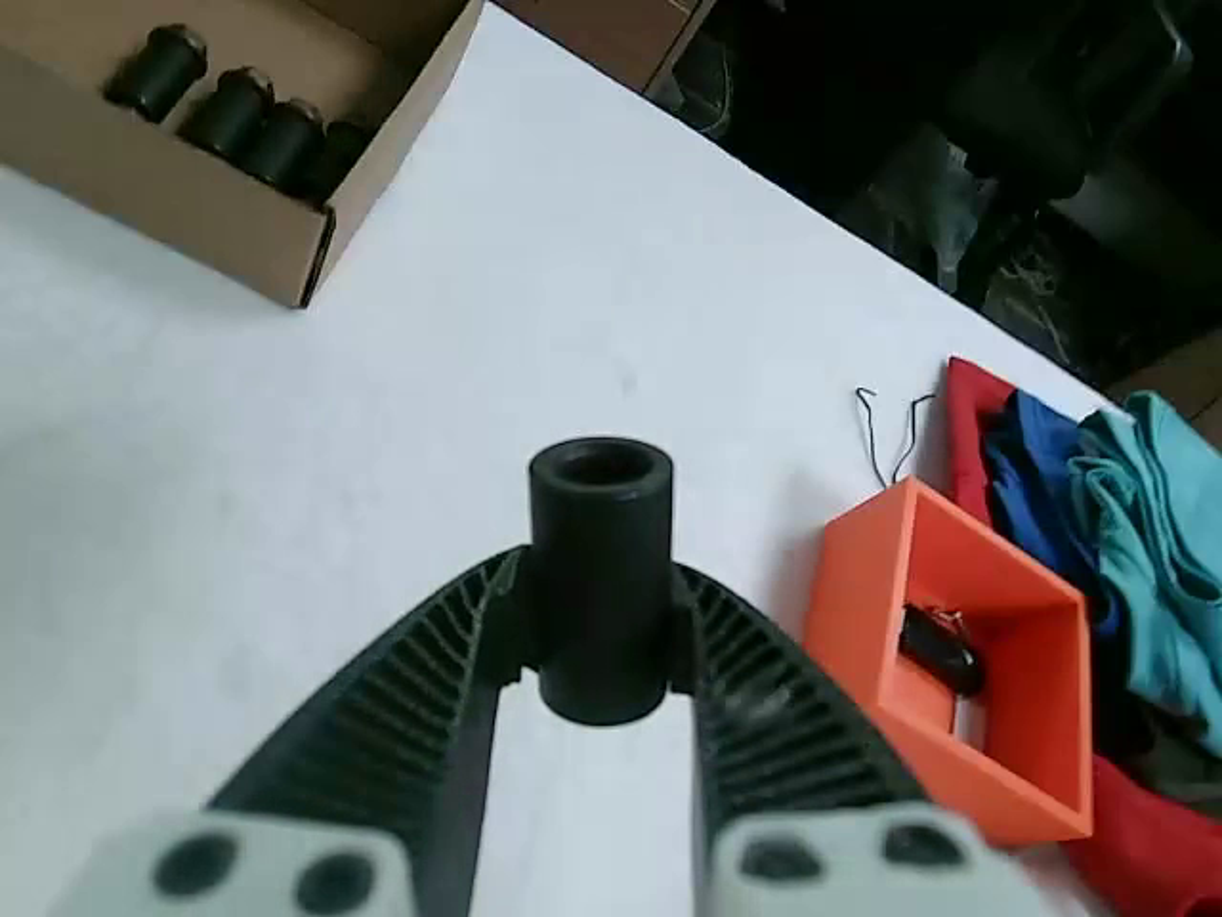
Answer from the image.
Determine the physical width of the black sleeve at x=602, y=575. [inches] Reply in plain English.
To fit around the black sleeve at x=602, y=575, the fingers should spread 0.8 in.
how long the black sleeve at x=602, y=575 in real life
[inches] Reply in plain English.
Judging from the image, the black sleeve at x=602, y=575 is about 1.7 in long.
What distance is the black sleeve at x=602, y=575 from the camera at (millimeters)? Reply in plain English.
The black sleeve at x=602, y=575 has a depth from the camera of 122 mm.
